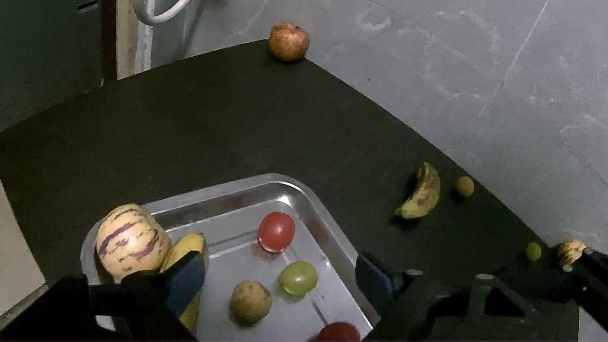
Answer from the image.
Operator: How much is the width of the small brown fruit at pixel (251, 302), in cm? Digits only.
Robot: 2.8
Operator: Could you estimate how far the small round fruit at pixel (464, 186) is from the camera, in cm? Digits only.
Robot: 37.1
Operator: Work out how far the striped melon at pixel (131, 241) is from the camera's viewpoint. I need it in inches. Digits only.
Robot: 7.2
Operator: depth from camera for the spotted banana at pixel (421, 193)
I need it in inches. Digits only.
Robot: 12.7
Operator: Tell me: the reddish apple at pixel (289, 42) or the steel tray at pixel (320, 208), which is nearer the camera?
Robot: steel tray
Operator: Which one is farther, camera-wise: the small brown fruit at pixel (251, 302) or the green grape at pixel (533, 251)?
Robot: green grape
